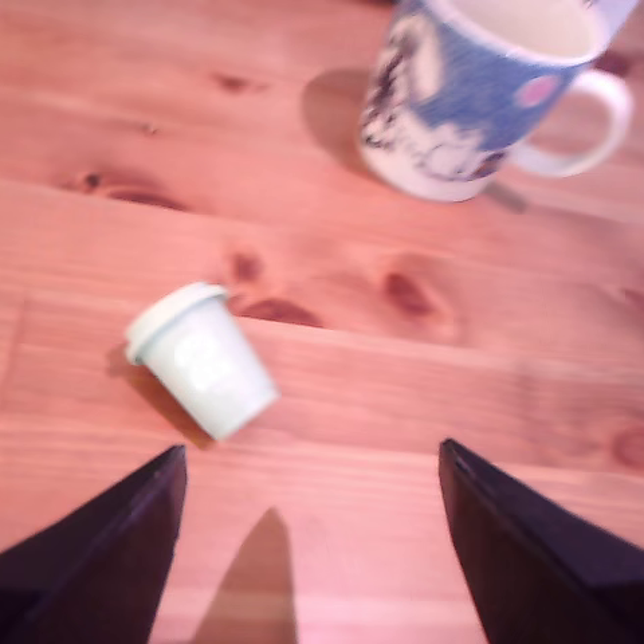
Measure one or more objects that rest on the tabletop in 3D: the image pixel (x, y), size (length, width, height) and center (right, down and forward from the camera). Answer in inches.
small white cup: [189, 340]; [1.6, 1.2, 1.3]; [-1.4, 0.6, 7.3] in

